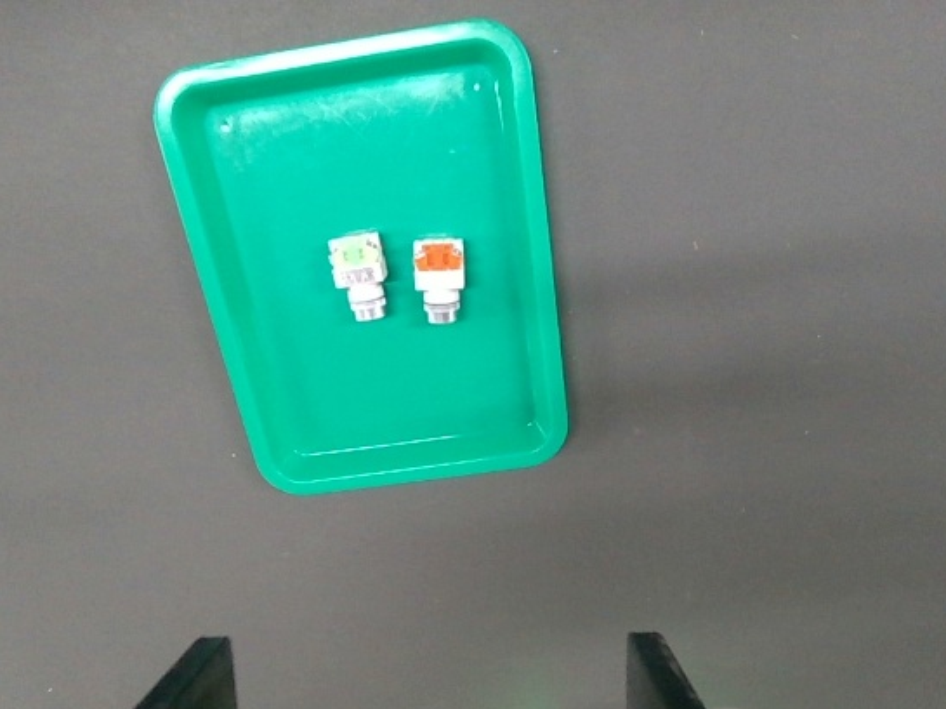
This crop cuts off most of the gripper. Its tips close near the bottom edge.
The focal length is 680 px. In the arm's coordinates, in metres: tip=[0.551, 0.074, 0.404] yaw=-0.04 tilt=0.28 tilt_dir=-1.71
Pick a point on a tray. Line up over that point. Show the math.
Tray: at (403, 138)
Where the gripper would land: (476, 318)
Error right in the picture ≈ -0.052 m
Error up in the picture ≈ 0.137 m
Picture right, in the arm's axes = (cos(yaw), sin(yaw)) = (cos(-0.04), sin(-0.04)) = (0.999, -0.040)
Picture up, in the arm's axes = (-sin(yaw), cos(yaw)) = (0.040, 0.999)
Move = error right × picture right + error up × picture up = -0.052 × (0.999, -0.040) + 0.137 × (0.040, 0.999) = (-0.046, 0.139) m
Goal = tip + move = (0.551, 0.074) + (-0.046, 0.139) = (0.505, 0.213) m
Distance to move = √((-0.046)² + 0.139²) = 0.146 m
Lined up before moving (within 0.02 m)? 0.146 ≥ 0.02, so no
